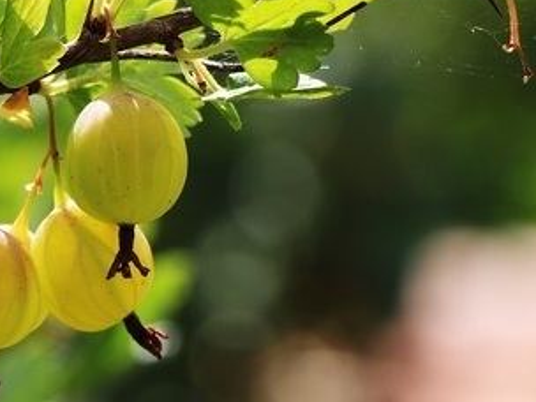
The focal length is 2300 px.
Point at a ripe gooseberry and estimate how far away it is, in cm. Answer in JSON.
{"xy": [126, 164], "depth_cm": 28.1}
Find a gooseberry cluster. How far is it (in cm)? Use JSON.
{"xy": [25, 263], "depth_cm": 29.5}
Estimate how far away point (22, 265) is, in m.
0.294
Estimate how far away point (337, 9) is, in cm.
29.7
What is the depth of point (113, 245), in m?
0.298
